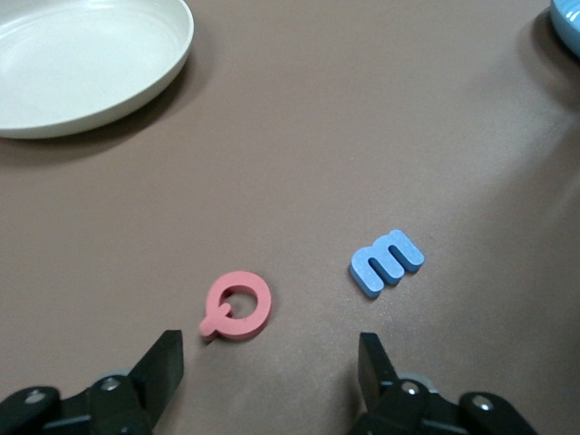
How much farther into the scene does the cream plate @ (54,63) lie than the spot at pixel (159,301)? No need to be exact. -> The gap is 106 millimetres.
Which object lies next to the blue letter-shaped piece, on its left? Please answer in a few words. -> The pink letter Q
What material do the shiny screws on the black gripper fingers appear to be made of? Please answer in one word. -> Metal
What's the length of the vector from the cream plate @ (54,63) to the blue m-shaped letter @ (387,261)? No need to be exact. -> 304 millimetres
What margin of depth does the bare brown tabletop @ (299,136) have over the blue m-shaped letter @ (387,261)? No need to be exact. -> The gap is 61 millimetres.
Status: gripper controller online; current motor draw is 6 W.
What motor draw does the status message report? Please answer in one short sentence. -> The reported motor draw is 6 W.
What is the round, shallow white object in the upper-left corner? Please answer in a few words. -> A white plate
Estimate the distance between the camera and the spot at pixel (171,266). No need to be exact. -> I'd estimate 189 millimetres.
